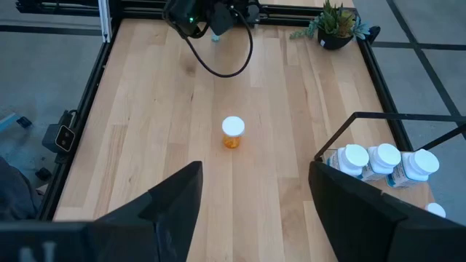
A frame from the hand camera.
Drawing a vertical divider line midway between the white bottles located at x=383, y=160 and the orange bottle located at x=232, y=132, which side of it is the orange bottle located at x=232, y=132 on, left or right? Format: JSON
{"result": "left"}
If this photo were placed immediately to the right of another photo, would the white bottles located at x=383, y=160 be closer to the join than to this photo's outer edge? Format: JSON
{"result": "no"}
